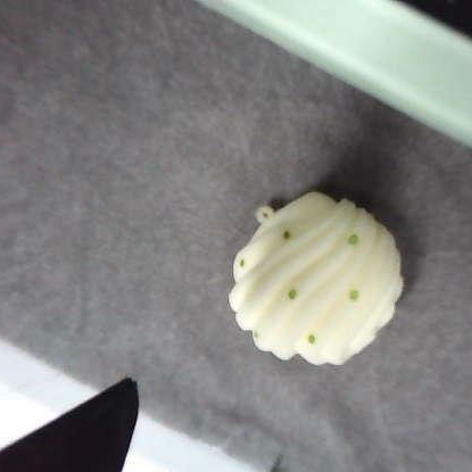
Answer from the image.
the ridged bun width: 5.3 centimetres
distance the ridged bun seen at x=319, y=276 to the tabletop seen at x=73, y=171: 10.0 centimetres
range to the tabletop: 18.5 centimetres
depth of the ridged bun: 15.5 centimetres
